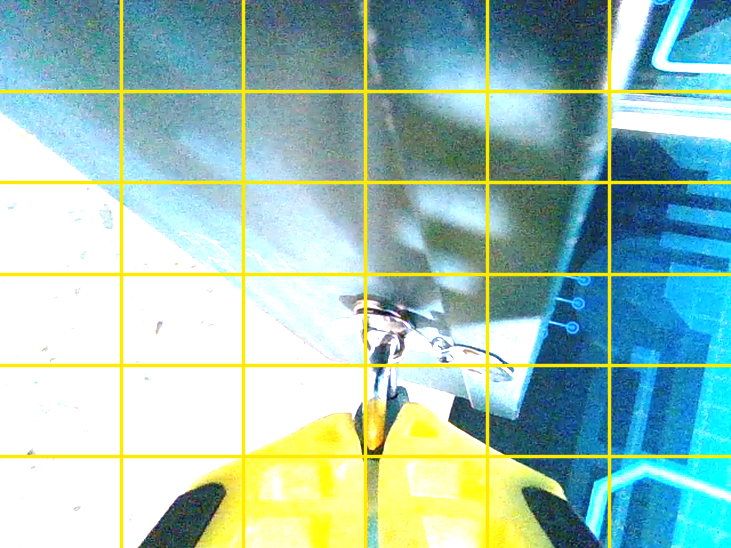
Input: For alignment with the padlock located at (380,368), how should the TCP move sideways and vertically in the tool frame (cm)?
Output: Approximately 0.2 cm right and 1.4 cm up.
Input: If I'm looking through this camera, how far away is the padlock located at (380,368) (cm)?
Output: Around 9.1 cm.
